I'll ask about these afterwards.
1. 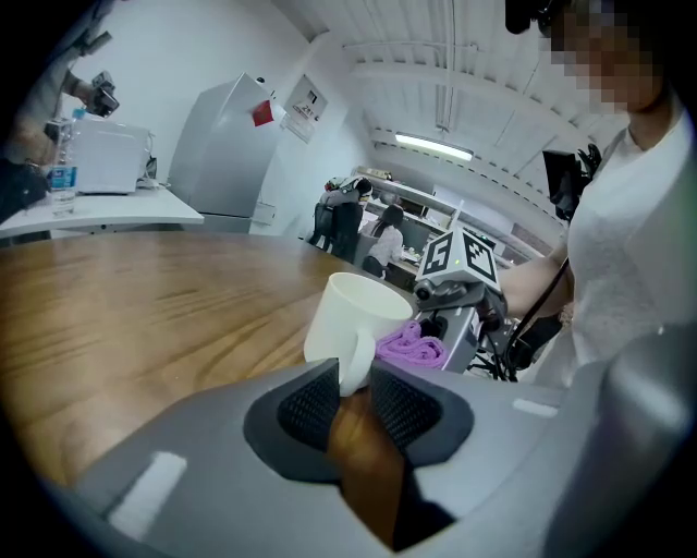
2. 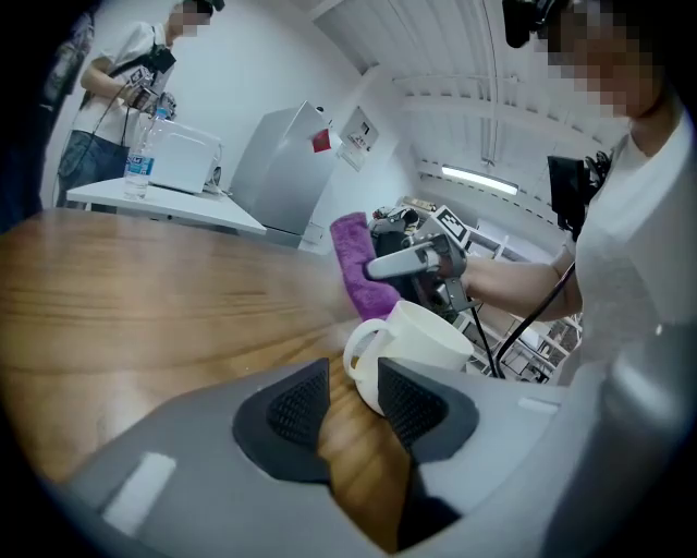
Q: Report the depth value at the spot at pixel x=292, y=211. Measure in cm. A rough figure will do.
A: 124
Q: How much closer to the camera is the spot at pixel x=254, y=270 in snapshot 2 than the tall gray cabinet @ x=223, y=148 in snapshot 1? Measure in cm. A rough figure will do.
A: 41
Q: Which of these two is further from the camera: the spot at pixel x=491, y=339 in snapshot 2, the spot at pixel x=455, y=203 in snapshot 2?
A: spot at pixel x=455, y=203 in snapshot 2
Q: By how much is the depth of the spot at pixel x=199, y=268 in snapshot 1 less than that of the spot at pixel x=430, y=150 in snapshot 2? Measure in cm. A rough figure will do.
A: 246
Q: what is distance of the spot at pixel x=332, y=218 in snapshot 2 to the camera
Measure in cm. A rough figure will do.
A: 212
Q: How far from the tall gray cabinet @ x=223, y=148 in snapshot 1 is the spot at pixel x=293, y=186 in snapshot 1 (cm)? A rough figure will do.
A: 126
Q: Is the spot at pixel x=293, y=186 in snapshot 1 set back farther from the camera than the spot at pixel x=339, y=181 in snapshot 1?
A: yes
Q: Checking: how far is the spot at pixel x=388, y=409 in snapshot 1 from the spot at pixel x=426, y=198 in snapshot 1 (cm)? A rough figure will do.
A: 337
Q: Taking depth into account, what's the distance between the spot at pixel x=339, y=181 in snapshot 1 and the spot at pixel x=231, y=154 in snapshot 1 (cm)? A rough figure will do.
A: 82
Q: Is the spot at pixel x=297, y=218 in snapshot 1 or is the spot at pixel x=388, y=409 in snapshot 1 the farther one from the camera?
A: spot at pixel x=297, y=218 in snapshot 1
